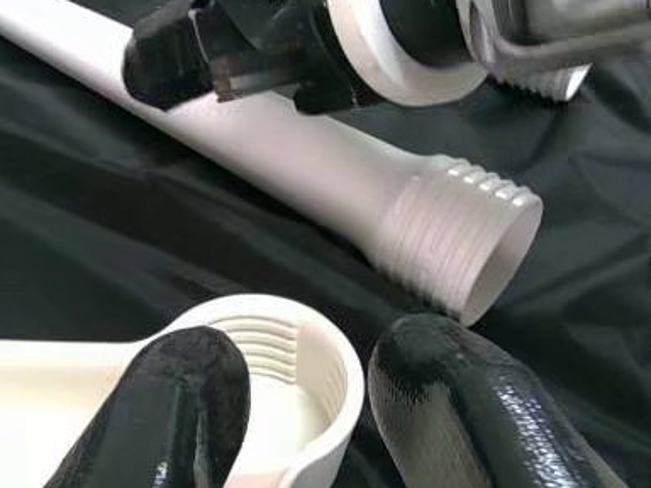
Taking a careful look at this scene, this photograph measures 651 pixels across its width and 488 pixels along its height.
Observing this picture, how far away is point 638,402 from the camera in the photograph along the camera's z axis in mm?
210

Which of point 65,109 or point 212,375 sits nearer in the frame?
point 212,375

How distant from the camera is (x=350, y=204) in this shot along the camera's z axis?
0.230 m

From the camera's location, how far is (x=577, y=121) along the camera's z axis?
0.324m

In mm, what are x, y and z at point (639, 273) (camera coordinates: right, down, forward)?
(110, 11, 247)

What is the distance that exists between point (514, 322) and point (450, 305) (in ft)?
0.090

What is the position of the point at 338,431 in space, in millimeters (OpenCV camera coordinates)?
(3, 43, 150)

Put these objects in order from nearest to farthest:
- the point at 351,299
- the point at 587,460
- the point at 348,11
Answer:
the point at 587,460 < the point at 348,11 < the point at 351,299

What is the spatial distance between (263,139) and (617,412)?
0.144m

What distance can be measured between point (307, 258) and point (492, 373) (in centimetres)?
16.0

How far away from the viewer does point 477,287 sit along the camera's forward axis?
0.211 m

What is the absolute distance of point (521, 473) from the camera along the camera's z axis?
62 millimetres

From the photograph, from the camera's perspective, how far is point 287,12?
0.184 meters

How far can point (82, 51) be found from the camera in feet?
0.904

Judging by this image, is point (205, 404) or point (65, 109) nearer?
point (205, 404)

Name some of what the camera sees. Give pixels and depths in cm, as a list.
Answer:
- vacant leg socket (277, 344): 18.1 cm

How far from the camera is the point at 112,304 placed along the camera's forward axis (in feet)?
0.667
